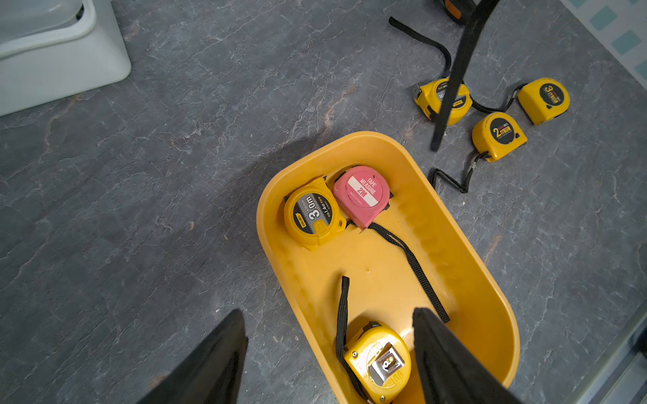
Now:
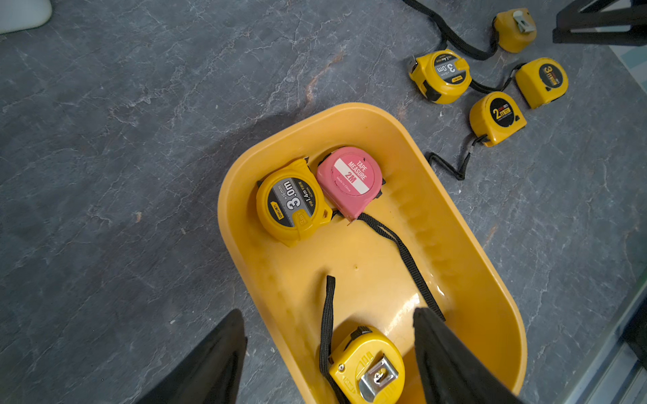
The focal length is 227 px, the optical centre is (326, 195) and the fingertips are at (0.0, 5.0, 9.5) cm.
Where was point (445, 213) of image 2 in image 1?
[444, 224]
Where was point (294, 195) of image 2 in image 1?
[314, 208]
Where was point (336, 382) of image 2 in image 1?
[350, 367]
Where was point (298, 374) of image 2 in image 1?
[321, 356]
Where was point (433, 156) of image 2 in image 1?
[437, 172]
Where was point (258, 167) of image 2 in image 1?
[286, 185]
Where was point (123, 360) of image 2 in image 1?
[181, 339]
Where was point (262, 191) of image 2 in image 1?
[288, 204]
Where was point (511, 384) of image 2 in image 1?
[504, 375]
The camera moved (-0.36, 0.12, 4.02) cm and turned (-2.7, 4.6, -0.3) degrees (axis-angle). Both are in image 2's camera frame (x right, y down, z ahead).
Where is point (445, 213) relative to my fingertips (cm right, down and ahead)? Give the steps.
Match in image 1: (444, 224)
Lens distortion: small
With the camera's turn undone = (444, 224) rotated by (2.7, -4.6, 0.3) degrees = (421, 213)
Parallax in x = 421 - 445 = -24 px
Pixels from centre = 421 - 326 = 95 px
Depth = (focal length · move right - pixels from centre · move ahead) / parallax = (227 · (-0.36) - 95 · 4.02) / (-24) = (-81.72 - 381.9) / (-24) = -463.62 / (-24) = 19.3 cm
Right of the camera = (x - centre x) · depth / focal length = (445 - 326) · 19.3 / 227 = 10.1 cm
Down from the camera = (y - centre y) · depth / focal length = (213 - 195) · 19.3 / 227 = 1.5 cm
From the fingertips = (right, down, depth) - fingertips = (10.1, 1.5, 19.3) - (0.0, 5.0, 9.5) = (10.1, -3.5, 9.8) cm
Would closing now pinch that exact spot? no
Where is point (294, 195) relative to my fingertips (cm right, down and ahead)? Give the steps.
Match in image 1: (314, 208)
Lens distortion: small
With the camera's turn undone = (314, 208) rotated by (2.7, -4.6, 0.3) degrees = (296, 197)
Parallax in x = 296 - 294 = 2 px, too small to triangulate
Estimated depth ≈ 19.4 cm
Right of the camera = (x - centre x) · depth / focal length = (294 - 326) · 19.4 / 227 = -2.7 cm
Down from the camera = (y - centre y) · depth / focal length = (195 - 195) · 19.4 / 227 = 0.0 cm
From the fingertips = (right, down, depth) - fingertips = (-2.7, 0.0, 19.4) - (0.0, 5.0, 9.5) = (-2.7, -5.0, 9.9) cm
Would closing now pinch that exact spot? no
